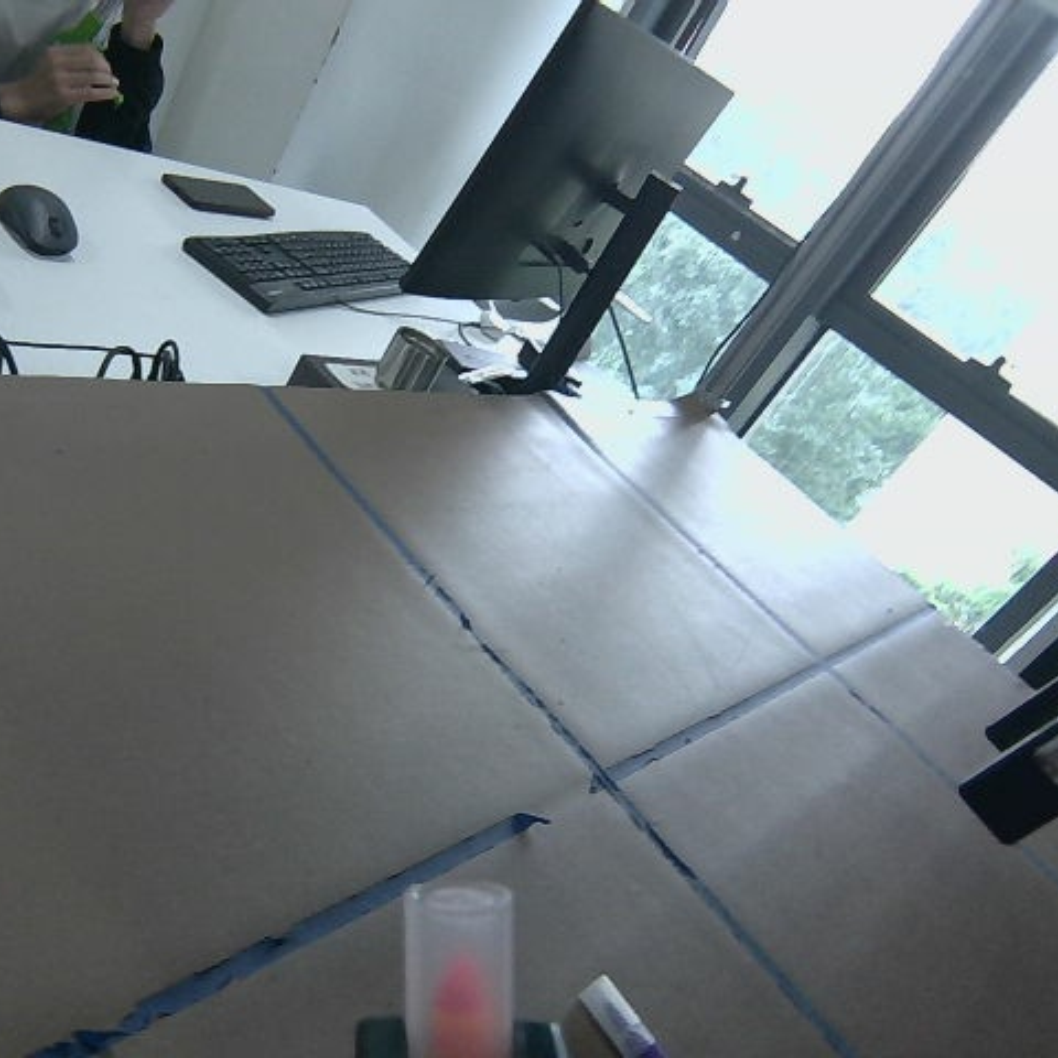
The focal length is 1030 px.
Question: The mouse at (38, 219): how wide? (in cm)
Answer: Approximately 9.2 centimeters.

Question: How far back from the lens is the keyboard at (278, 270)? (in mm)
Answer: Approximately 1270 millimeters.

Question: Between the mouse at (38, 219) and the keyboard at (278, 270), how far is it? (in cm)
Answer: Approximately 31.9 centimeters.

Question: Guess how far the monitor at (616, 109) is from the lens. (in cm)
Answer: Approximately 108.1 centimeters.

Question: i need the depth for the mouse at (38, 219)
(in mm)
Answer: Approximately 1037 millimeters.

